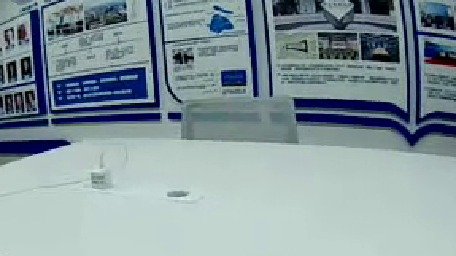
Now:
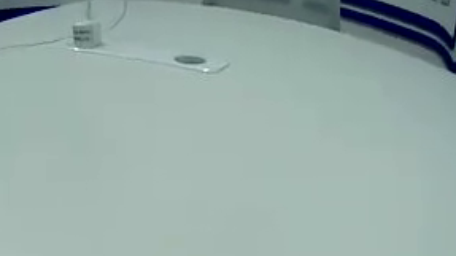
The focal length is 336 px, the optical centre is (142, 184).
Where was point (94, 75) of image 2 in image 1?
[116, 210]
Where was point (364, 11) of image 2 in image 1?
[324, 112]
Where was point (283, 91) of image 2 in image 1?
[243, 207]
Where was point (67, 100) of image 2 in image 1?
[104, 228]
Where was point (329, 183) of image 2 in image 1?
[268, 255]
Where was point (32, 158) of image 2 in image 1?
out of view
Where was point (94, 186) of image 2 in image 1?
out of view
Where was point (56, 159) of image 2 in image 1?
out of view
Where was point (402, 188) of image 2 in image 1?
[318, 249]
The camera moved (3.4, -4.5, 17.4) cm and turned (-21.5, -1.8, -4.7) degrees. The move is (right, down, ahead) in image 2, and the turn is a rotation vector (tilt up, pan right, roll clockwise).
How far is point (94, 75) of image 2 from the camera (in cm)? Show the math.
Same point in image 1: (116, 210)
Lens distortion: too large to triangulate
Depth ≈ 36.9 cm
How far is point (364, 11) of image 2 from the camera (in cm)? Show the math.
Same point in image 1: (324, 112)
Lens distortion: too large to triangulate
Depth ≈ 139.5 cm
